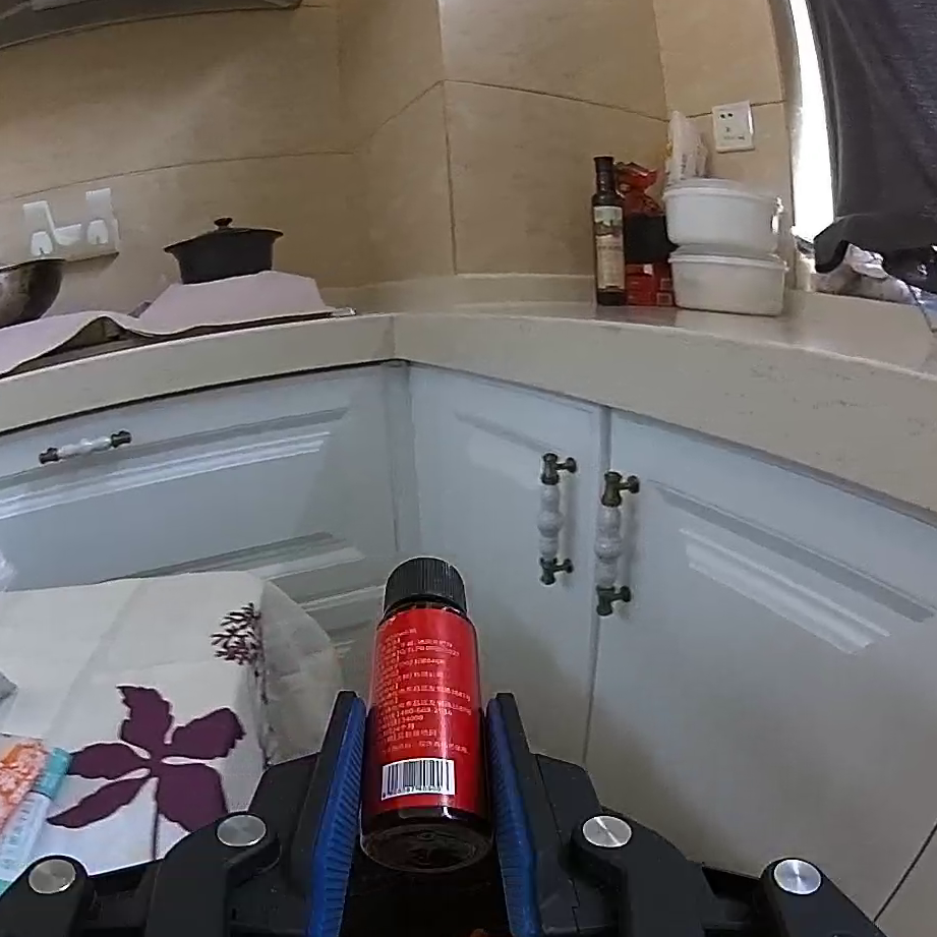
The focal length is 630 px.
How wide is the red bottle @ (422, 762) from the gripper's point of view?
Roughly 2.1 centimetres.
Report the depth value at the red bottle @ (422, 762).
Maybe 10.5 centimetres.
